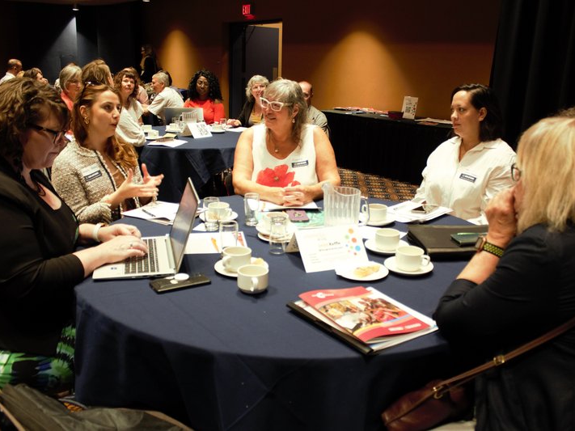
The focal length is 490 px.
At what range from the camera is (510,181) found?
2.81 m

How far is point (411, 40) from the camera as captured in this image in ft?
24.5

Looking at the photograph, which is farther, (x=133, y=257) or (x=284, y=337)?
(x=133, y=257)

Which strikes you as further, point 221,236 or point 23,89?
point 221,236

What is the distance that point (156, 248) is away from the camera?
1.88 m

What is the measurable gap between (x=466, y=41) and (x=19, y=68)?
868 centimetres

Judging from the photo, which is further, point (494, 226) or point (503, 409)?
point (494, 226)

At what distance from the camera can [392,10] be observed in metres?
7.64

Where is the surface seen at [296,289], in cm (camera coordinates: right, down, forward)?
(3, 24, 159)

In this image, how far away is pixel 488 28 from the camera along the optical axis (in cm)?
653

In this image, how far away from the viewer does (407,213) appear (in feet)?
8.02

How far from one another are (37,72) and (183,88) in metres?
4.83

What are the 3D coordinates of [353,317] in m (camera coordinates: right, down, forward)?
(0.18, 0.28, 1.36)

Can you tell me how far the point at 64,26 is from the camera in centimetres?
1599

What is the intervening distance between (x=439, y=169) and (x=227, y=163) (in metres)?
2.31

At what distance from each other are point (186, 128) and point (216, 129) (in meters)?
0.45

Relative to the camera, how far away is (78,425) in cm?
112

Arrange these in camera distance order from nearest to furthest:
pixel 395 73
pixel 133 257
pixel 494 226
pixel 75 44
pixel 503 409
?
1. pixel 503 409
2. pixel 494 226
3. pixel 133 257
4. pixel 395 73
5. pixel 75 44

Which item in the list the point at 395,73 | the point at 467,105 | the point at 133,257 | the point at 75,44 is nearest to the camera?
the point at 133,257

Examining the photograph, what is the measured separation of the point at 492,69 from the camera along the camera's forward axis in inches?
176

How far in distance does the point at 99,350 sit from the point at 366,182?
19.4ft

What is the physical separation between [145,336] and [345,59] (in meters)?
7.91

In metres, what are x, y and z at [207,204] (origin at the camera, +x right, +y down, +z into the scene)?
(-0.38, -0.05, 2.36)
